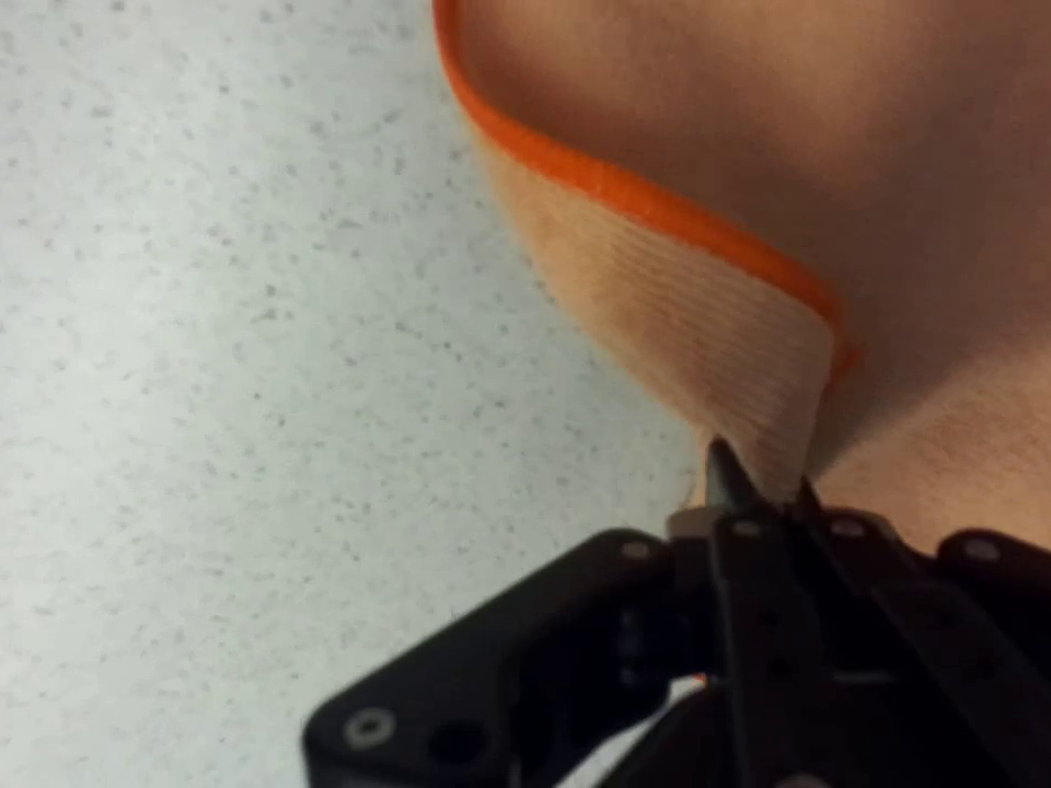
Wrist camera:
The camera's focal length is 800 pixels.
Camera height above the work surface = 16.0 cm.
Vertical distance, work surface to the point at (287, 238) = 0.0 cm.
